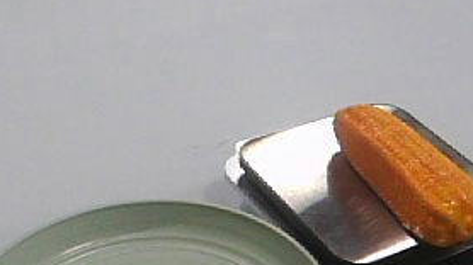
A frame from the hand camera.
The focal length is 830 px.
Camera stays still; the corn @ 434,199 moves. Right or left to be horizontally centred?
left
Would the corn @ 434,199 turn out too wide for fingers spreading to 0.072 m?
no
